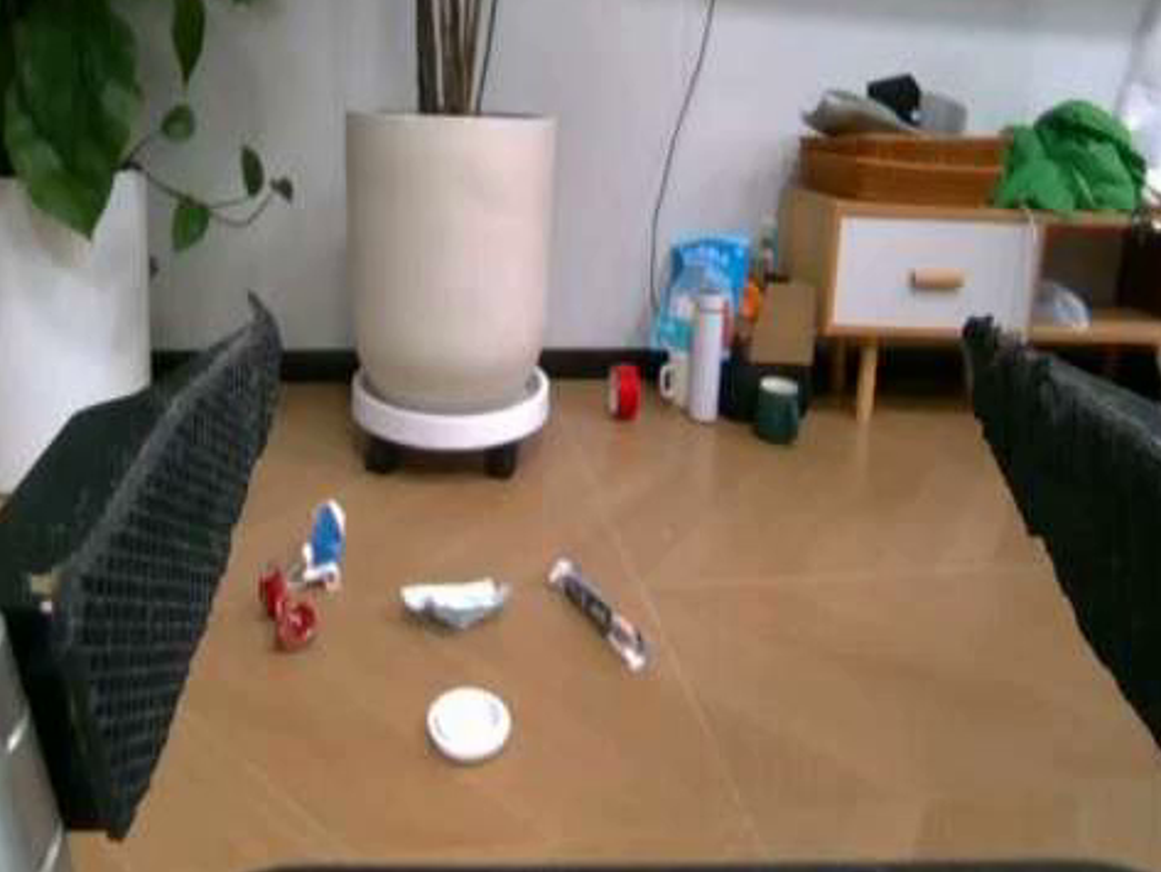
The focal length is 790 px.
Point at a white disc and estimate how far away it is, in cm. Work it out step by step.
Location: (470, 718)
Endpoints: (433, 741), (503, 706)
Span in the image = √((503 − 433)² + (741 − 706)²) = 78 px
True span ≈ 8.7 cm
Distance from the camera = focal length × true span ÷ span in the image = 790 × 8.7 ÷ 78 = 88.1 cm
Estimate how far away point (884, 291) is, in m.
1.752
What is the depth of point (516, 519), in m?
1.368
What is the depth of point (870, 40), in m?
1.987
